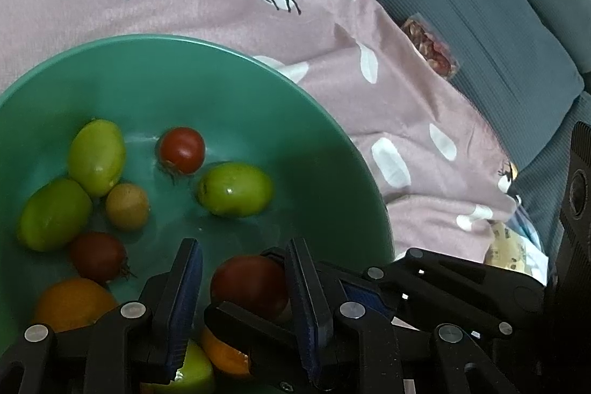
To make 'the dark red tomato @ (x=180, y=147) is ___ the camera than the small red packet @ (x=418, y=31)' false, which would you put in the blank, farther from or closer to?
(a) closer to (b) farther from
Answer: (b) farther from
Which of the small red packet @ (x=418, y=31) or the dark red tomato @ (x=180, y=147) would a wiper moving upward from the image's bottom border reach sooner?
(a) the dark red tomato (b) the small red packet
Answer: (a) the dark red tomato
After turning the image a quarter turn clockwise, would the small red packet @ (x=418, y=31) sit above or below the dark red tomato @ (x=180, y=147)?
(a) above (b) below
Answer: (b) below
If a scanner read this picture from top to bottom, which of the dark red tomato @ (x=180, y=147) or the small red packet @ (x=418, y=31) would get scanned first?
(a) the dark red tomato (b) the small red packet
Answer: (b) the small red packet
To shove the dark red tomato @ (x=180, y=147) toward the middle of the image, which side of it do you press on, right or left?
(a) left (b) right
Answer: (a) left
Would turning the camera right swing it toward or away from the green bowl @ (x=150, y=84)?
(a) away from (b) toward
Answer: (a) away from
